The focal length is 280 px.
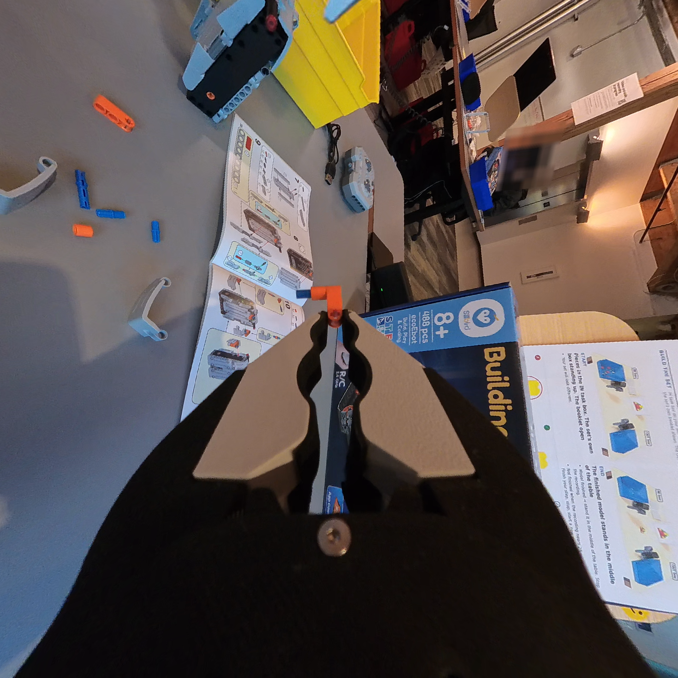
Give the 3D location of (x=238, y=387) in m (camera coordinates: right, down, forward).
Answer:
(-0.031, 0.015, 0.088)

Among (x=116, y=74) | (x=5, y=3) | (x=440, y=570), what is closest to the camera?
(x=440, y=570)

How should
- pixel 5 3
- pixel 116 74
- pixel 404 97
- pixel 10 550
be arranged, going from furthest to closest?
pixel 404 97 → pixel 116 74 → pixel 5 3 → pixel 10 550

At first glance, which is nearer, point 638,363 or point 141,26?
point 141,26

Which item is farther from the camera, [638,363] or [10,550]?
[638,363]

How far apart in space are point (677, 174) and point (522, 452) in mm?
7270

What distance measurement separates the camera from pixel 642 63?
4.175m

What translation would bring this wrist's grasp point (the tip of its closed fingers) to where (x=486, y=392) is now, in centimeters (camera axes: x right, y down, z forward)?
(14.5, 6.5, 12.2)

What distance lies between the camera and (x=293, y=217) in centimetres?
36.2

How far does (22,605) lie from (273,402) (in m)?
0.200

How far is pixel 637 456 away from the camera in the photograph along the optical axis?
322mm

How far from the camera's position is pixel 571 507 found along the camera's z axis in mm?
330

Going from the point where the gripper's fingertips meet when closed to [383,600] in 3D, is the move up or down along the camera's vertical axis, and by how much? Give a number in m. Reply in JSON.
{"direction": "down", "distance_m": 0.053}

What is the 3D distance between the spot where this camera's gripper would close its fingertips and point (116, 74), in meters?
0.258

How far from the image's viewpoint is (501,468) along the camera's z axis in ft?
0.214

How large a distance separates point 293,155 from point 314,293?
32.8 cm

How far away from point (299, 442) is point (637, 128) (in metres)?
7.300

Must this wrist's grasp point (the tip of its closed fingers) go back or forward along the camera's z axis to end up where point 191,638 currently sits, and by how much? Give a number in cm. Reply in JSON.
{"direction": "back", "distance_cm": 11.3}

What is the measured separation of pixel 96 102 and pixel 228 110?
0.113 m

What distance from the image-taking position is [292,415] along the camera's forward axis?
0.258ft

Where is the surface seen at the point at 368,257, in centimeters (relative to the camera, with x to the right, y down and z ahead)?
(5.6, -15.7, 54.5)

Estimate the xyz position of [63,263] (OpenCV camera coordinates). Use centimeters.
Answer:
(-17.2, -4.7, 17.8)

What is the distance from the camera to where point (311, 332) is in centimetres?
11.5

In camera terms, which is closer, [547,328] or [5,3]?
[5,3]

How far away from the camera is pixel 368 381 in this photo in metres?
0.091

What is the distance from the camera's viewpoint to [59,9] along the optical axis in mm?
191

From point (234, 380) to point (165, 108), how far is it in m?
0.284
